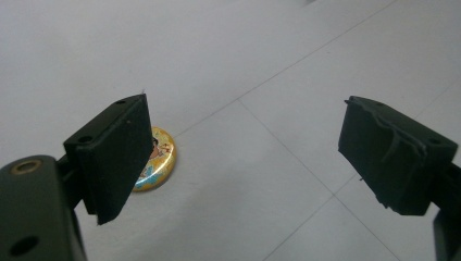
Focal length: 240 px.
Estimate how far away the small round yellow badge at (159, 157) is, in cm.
15.1
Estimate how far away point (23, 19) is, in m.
0.24
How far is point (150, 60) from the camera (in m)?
0.20
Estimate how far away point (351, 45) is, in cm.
20.8
